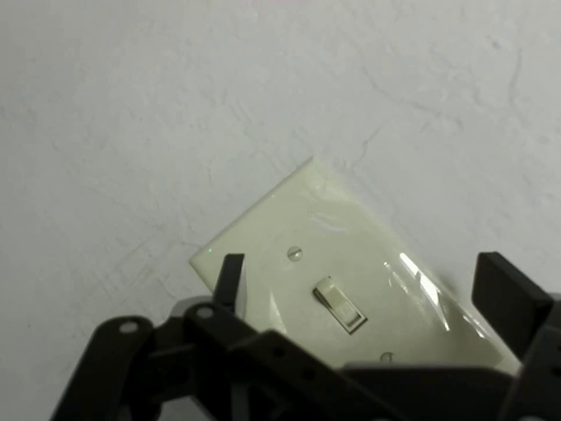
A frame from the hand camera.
What's the distance to the light switch at (332, 262) from the camera position in inches? No need to be exact.
Answer:
8 inches
Depth reading at the spot at (99, 149) in inches? No need to be exact.
Answer:
9 inches
Please report the distance between the lens and the spot at (120, 140). [inches] No need to be exact.
Answer:
9 inches
Give an estimate of the distance between the spot at (550, 358) and the light switch at (332, 262). [inches] No need to be exact.
Answer:
4 inches
Which of the spot at (185, 130) and the spot at (550, 358) is at the greater distance from the camera?
Answer:
the spot at (185, 130)
Next, the distance between the spot at (418, 356) and the spot at (185, 130). [inches] No need to be exact.
Answer:
6 inches
If you stretched a string from the spot at (99, 149) straight to the spot at (349, 174), how long would it be in inches? No need to be exact.
Answer:
5 inches
